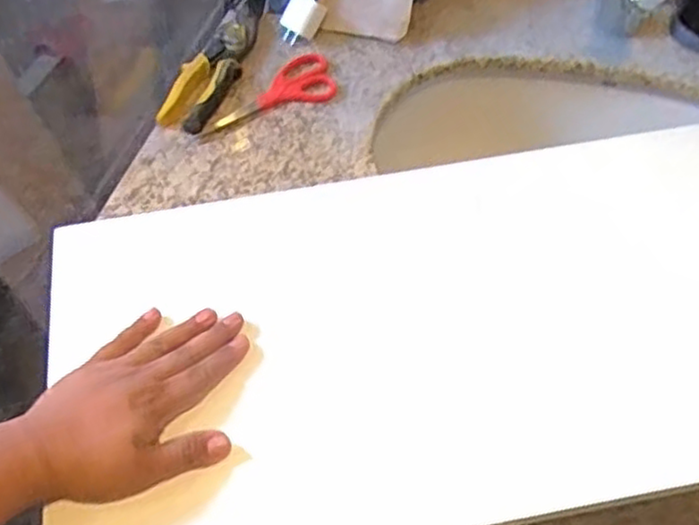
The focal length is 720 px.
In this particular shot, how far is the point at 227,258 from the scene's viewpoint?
63.8 centimetres

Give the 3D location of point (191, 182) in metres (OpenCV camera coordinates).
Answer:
(-0.160, -0.081, 0.705)

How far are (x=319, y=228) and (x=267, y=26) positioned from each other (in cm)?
33.8

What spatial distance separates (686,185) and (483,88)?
24.2 centimetres

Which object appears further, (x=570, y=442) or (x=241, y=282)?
(x=241, y=282)

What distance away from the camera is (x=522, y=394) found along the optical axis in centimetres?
56.0

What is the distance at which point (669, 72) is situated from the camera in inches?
31.92

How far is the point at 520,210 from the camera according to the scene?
645mm

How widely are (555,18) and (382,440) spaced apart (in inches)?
22.96

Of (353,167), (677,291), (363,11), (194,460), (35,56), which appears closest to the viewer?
(194,460)

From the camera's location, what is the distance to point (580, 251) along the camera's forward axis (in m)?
0.639

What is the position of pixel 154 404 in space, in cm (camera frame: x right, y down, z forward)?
(-13.6, 9.7, 49.7)

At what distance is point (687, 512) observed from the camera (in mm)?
602

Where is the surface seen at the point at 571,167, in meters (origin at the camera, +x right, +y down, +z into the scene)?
(0.202, -0.090, 0.680)

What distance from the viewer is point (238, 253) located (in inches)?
25.18

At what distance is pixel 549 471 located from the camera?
1.709 ft

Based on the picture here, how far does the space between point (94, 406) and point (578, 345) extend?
0.365 m

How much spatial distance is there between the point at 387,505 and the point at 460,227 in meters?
0.242

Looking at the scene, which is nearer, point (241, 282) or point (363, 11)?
point (241, 282)

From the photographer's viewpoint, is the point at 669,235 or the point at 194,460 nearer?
the point at 194,460

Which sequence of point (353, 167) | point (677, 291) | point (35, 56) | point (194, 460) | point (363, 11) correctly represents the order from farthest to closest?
point (35, 56) → point (363, 11) → point (353, 167) → point (677, 291) → point (194, 460)

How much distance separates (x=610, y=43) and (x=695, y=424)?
1.571 feet

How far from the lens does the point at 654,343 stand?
0.594 metres
